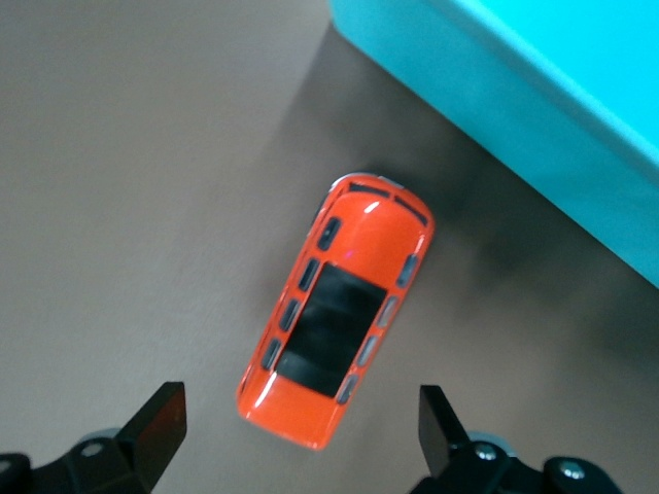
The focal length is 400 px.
Is point x=172, y=18 more than 120 mm from where the picture was taken? (yes/no) Answer: Yes.
Figure out whether point x=213, y=286 or the bus seen at x=338, y=338 is nearer the camera. Answer: The bus seen at x=338, y=338.
Work out how far point x=16, y=472 is from the camera's viewpoint. Measure in millimeters. No need to be exact. Answer: Approx. 96 mm.
Work out whether point x=591, y=189 or point x=208, y=241 is the more distant one. Answer: Point x=208, y=241.
How far does the camera sit from point x=63, y=184? Measure in millimeters. No need to be exact. Answer: Approx. 206 mm.
Give me the range from the camera to point x=395, y=468. Measure in millimeters. No need to be exact. Answer: Approx. 218 mm.
